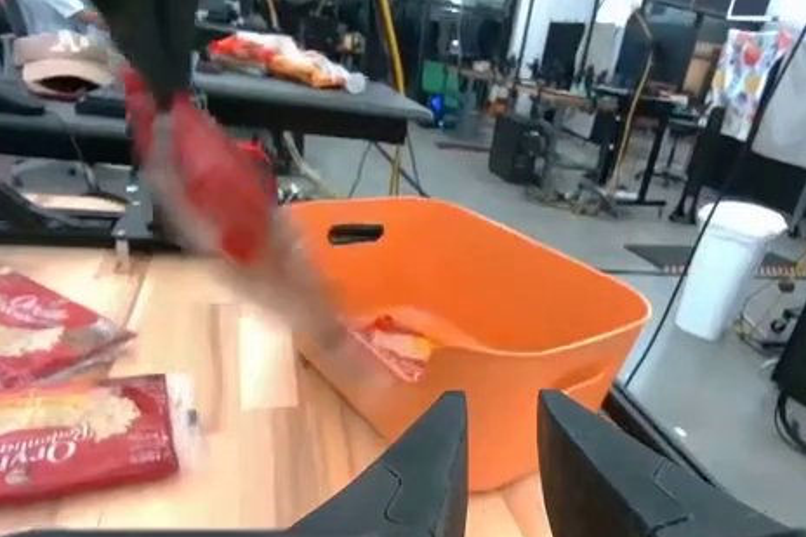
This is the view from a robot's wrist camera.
Operator: Laying a cloth over one half of the frame, left or right, which half leaves the part of the popcorn bag at pixel [28, 444] uncovered?
Robot: right
Operator: Would the orange basket at pixel [534, 322] be left of centre in a horizontally flipped copy of this image?
Robot: yes
Operator: Of the left or right border of the picture, which does the orange basket at pixel [534, 322] sit away from?
Robot: left
